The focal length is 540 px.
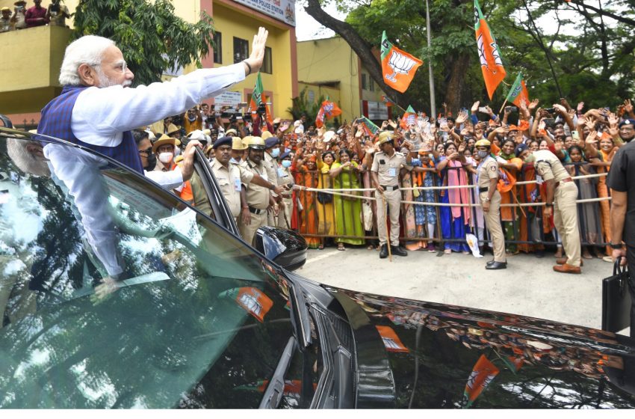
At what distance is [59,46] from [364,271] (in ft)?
32.5

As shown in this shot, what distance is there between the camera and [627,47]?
75.5 ft

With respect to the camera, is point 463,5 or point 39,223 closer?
point 39,223

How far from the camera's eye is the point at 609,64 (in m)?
23.7

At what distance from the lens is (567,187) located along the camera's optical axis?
286 inches

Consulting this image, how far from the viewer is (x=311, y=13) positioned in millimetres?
23078

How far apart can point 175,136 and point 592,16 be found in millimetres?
21691

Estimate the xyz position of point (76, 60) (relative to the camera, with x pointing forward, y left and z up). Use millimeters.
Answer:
(2256, 1003, 621)

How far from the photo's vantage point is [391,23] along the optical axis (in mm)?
22656

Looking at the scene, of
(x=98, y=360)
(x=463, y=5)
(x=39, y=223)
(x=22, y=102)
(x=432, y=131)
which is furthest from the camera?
(x=463, y=5)

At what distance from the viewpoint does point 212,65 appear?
63.9 ft

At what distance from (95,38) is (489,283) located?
19.1ft

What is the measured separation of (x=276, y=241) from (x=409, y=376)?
0.98 metres

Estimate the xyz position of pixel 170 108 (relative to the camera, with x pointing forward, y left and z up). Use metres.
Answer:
(2.10, 0.57, 0.39)

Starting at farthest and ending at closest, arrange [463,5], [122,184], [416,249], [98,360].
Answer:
[463,5] → [416,249] → [122,184] → [98,360]

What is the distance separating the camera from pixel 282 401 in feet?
3.85

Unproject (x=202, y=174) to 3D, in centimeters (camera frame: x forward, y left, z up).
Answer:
(277, 59, 18)

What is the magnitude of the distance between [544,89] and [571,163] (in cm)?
1776

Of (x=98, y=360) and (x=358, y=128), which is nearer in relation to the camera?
(x=98, y=360)

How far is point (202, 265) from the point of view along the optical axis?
5.65 feet

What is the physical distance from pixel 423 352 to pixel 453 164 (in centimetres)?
731

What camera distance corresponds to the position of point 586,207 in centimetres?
773

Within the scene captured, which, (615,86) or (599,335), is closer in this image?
(599,335)
